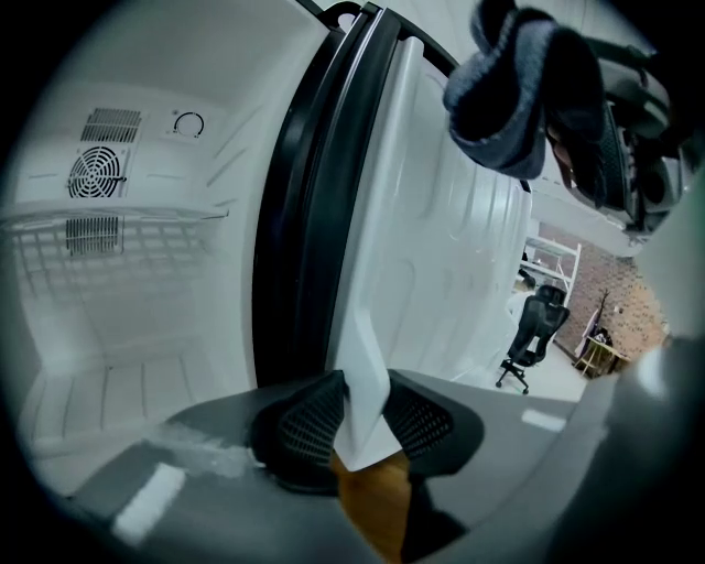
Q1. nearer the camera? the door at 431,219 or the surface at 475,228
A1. door at 431,219

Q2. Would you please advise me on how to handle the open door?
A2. Hold its edge firmly but gently, and swing it slowly along its hinge without twisting it.

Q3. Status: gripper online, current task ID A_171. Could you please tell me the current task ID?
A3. It is A_171.

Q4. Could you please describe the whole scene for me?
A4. The view is through a round, wide-angle lens and shows the pale, empty-looking interior of what appears to be a refrigerator, with its door open. A gripper with black, textured pads is at the bottom, around a white edge. In the background on the right there are a black office chair, a small table and a brick-patterned wall.

